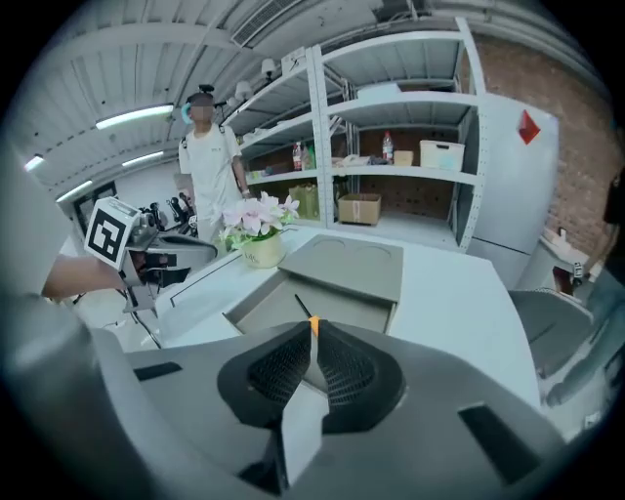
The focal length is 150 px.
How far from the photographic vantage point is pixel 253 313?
252 mm

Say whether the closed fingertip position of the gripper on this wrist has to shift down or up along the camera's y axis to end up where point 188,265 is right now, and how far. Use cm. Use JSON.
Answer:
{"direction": "up", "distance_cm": 3.1}

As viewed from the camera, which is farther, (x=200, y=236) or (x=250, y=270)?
(x=200, y=236)

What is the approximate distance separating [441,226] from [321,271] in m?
1.28

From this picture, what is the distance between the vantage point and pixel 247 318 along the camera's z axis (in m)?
0.24

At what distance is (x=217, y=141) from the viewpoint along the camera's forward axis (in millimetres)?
802

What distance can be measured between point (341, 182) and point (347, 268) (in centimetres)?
130.1

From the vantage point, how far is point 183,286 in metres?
0.34

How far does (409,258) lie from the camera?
1.195ft

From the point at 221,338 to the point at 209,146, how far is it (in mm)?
1194

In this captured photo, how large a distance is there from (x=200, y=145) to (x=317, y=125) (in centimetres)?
83.6

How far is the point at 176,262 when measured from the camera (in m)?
0.16

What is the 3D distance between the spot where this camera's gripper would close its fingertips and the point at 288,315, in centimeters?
15.5

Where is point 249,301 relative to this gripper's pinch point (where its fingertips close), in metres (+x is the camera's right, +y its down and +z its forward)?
(-0.109, 0.041, 0.145)

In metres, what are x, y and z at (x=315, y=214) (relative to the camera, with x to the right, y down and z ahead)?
(0.027, -0.321, 1.306)

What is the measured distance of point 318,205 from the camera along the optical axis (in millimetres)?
1259

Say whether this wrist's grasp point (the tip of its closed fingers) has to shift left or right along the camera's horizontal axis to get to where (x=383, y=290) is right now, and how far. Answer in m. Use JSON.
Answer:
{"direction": "right", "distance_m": 0.118}

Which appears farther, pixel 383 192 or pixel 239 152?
pixel 383 192

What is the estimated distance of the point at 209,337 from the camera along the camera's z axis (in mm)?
210

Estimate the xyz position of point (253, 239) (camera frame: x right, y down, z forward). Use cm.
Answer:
(-15.0, -2.6, 35.7)

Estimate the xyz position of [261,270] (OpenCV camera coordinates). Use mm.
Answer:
(-140, 54, 387)

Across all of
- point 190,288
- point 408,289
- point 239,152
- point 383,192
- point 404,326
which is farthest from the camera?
point 383,192

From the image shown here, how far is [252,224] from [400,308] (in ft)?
1.10

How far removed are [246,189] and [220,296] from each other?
41.27 inches

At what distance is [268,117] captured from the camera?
1550 millimetres

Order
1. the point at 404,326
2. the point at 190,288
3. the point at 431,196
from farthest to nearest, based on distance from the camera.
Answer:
the point at 431,196
the point at 190,288
the point at 404,326

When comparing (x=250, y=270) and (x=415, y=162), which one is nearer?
(x=250, y=270)
